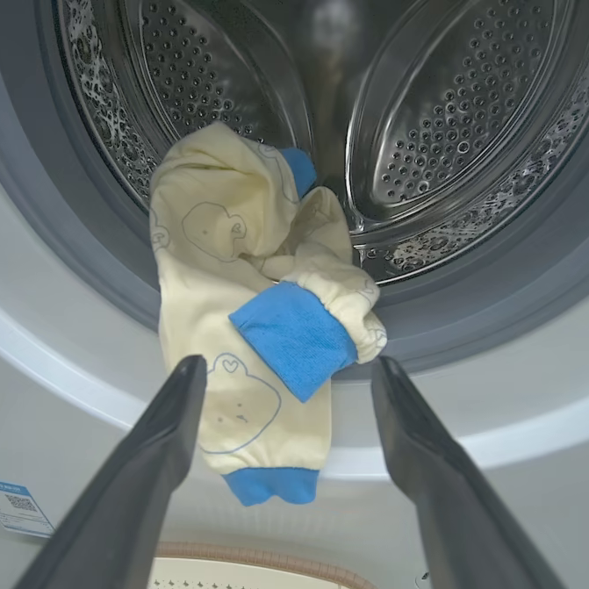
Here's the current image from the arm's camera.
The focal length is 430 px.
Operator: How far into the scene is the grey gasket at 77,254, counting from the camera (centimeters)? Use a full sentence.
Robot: In camera coordinates, the grey gasket at 77,254 has a depth of 22.3 cm.
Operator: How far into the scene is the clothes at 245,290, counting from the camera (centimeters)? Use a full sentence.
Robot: In camera coordinates, the clothes at 245,290 has a depth of 24.1 cm.
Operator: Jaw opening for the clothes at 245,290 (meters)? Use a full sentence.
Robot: The width of the clothes at 245,290 is 0.119 m.
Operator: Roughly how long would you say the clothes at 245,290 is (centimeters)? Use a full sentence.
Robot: Along its longest axis, the clothes at 245,290 measures 24.5 cm.
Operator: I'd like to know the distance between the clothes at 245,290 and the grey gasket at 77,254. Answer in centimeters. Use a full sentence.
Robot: The actual distance between the clothes at 245,290 and the grey gasket at 77,254 is close to 8.9 cm.
